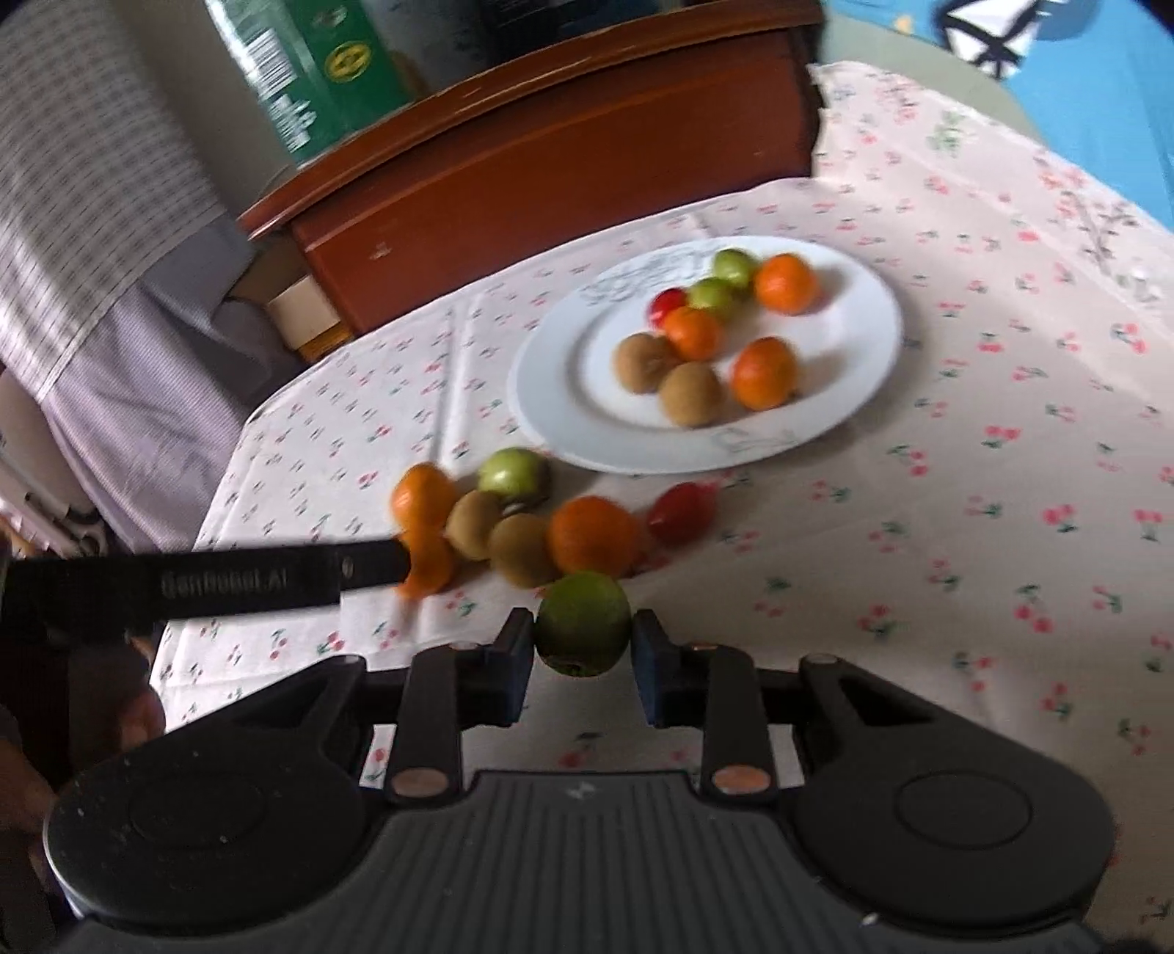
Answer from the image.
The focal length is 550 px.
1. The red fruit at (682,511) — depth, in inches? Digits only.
7.8
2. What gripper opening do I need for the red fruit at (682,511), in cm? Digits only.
2.9
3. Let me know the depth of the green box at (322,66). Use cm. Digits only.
27.4
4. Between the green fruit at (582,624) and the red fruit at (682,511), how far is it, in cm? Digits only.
7.7
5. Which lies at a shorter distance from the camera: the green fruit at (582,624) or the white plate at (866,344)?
green fruit
